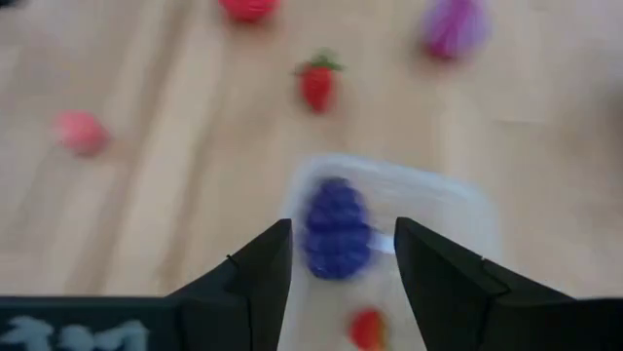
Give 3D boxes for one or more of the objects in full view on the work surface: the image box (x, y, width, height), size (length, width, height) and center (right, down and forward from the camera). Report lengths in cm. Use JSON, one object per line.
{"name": "pink ball", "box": [55, 111, 53, 44], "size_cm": [5.0, 2.7, 2.6], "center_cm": [-18.5, -3.5, 24.0]}
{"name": "red toy strawberry", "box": [298, 50, 45, 63], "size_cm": [6.6, 2.9, 2.8], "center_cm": [0.9, -8.7, 26.1]}

